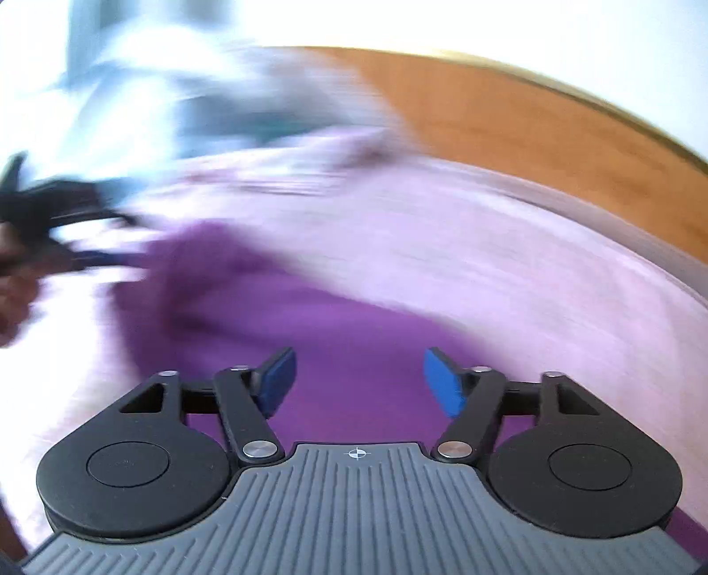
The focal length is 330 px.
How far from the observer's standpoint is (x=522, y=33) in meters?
0.325

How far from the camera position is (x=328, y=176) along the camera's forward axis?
0.424 metres

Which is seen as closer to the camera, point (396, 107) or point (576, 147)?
point (576, 147)

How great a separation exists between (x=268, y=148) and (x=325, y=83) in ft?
0.593

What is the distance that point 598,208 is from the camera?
399 millimetres

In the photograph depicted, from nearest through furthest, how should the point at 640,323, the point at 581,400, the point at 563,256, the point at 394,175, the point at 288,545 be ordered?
the point at 288,545 → the point at 581,400 → the point at 640,323 → the point at 563,256 → the point at 394,175

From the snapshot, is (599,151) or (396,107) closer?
(599,151)

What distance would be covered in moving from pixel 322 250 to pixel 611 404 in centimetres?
30.2

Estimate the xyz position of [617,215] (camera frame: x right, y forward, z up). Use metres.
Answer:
(0.395, 0.386, 0.120)

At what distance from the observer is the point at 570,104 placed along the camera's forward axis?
1.140ft

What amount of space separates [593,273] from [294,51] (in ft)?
2.008

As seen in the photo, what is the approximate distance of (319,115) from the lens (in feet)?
1.713

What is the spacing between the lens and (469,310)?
0.273m

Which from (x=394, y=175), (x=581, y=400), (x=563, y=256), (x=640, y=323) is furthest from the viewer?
(x=394, y=175)

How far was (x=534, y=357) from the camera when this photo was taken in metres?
0.242

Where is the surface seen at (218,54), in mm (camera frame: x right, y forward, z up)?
(-289, 486, 481)

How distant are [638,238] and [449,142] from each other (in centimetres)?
35.0

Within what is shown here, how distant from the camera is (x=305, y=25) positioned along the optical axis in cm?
47.2

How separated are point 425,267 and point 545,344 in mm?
133

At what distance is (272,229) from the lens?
1.070 feet

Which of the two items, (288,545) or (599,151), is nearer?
(288,545)

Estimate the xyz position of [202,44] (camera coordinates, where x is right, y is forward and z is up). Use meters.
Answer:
(-0.329, 0.472, 0.512)

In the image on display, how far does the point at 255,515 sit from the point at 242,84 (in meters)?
0.696
